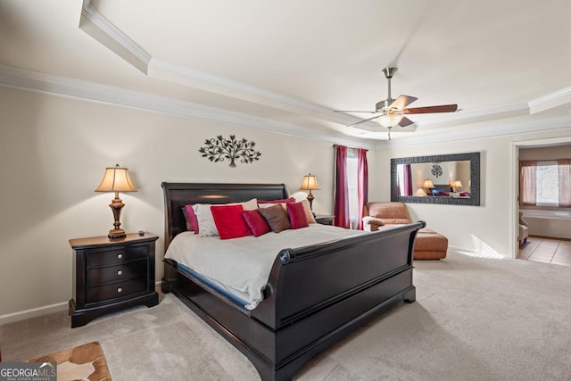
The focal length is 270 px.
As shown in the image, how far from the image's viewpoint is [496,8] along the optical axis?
2039 millimetres

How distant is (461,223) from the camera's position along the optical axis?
18.4 feet

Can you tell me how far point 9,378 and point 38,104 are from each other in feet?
8.13

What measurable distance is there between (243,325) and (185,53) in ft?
8.47

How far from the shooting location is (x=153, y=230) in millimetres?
3537

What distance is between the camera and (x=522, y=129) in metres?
4.88

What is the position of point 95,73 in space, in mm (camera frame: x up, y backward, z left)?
(1201, -2801, 1957)

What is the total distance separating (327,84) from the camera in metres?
3.50

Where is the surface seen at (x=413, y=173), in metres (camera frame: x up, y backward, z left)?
(0.40, -6.37, -2.99)

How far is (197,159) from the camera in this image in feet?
12.8

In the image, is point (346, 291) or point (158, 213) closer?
point (346, 291)

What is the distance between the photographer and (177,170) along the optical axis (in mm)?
3738

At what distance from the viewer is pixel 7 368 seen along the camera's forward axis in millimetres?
1727

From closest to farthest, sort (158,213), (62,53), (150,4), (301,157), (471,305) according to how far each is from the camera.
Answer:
1. (150,4)
2. (62,53)
3. (471,305)
4. (158,213)
5. (301,157)

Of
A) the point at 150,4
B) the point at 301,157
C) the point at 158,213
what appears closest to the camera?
the point at 150,4

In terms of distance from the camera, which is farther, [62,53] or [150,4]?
[62,53]

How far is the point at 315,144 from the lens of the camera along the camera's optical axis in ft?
18.3

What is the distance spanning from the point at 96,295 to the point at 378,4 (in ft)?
11.8

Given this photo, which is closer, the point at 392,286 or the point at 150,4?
the point at 150,4

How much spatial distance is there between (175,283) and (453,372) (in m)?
2.83

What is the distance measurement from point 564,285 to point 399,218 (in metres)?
2.84

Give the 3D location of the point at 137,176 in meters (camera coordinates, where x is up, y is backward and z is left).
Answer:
(0.18, -3.41, 1.84)

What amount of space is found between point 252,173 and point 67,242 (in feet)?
8.36
